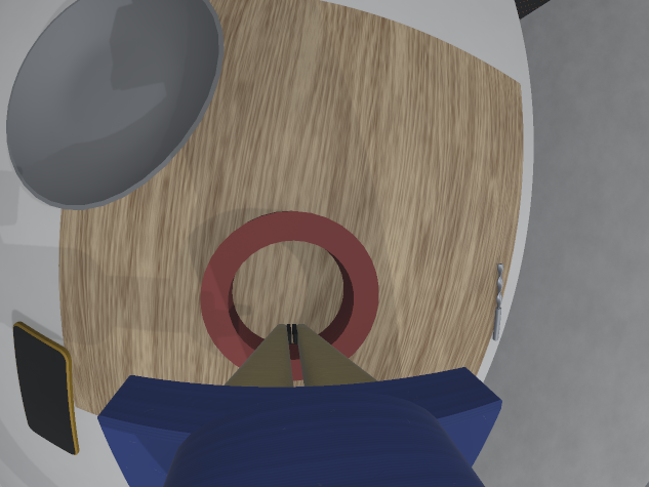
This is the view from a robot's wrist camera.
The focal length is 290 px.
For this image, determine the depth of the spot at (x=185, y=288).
0.17 meters
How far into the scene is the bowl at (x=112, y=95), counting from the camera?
0.14 meters
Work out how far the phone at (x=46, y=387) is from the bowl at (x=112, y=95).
0.26 meters
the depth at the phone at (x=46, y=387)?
0.15 meters
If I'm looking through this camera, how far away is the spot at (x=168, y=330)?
0.17 meters
